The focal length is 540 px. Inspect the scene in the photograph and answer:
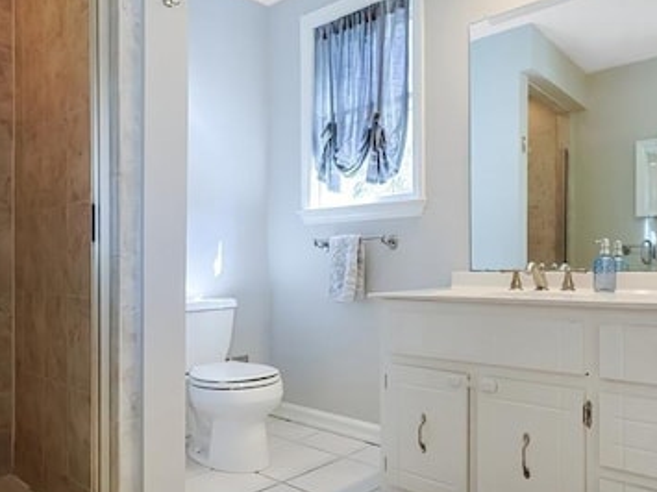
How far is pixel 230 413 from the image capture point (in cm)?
227

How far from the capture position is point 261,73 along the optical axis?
10.6ft

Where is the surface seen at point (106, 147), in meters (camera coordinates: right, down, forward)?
(-0.61, -0.28, 1.66)

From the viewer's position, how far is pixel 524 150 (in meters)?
2.03

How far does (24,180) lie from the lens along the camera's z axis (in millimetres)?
2221

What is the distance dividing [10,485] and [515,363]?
1.93 meters

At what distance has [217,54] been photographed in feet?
9.98

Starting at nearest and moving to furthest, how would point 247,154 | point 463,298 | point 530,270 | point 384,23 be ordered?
1. point 463,298
2. point 530,270
3. point 384,23
4. point 247,154

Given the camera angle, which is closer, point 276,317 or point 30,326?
point 30,326

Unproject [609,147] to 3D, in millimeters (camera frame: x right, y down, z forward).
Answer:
(1011, -357, 1797)

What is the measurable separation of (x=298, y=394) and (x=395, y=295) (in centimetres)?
140

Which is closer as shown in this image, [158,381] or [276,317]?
[158,381]

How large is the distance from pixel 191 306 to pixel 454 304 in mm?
1415

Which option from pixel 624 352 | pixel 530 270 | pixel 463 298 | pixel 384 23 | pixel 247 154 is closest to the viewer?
pixel 624 352

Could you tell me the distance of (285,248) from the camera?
3103 millimetres

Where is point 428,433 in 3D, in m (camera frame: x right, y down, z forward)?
(0.33, 0.62, 1.73)

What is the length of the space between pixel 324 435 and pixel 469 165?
1530 mm

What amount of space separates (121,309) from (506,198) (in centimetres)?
141

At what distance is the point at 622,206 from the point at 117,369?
1.68m

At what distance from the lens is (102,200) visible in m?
1.68

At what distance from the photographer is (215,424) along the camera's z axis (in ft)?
7.81

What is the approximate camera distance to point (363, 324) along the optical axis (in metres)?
2.70

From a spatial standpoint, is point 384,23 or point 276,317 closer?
point 384,23
